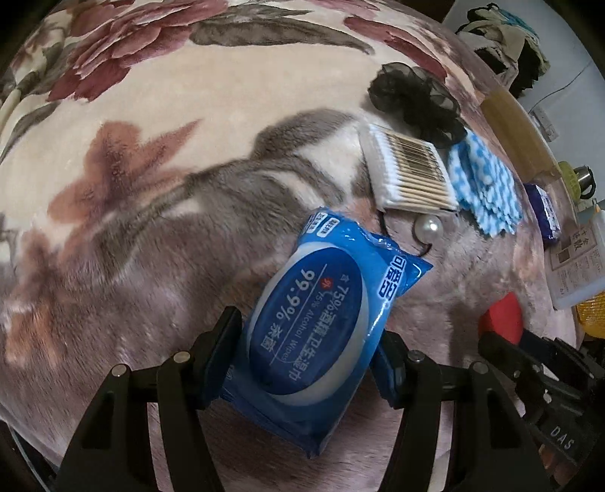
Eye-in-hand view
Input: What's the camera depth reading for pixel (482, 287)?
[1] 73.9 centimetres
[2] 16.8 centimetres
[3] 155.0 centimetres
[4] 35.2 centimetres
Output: 2
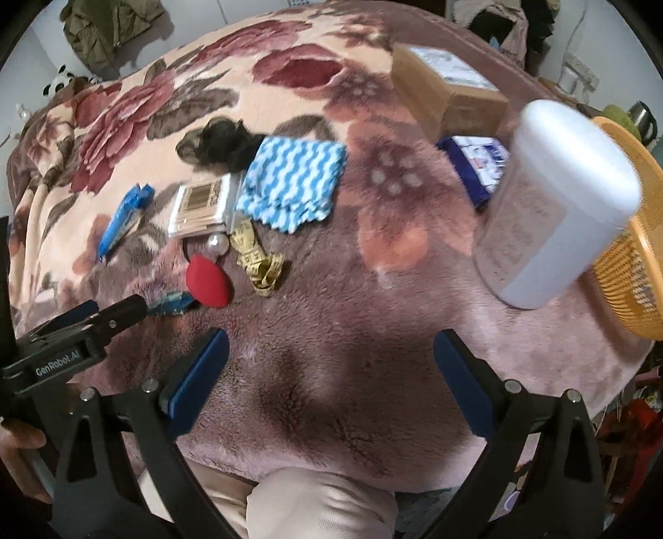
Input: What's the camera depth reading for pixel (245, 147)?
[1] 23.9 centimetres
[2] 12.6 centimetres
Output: 1
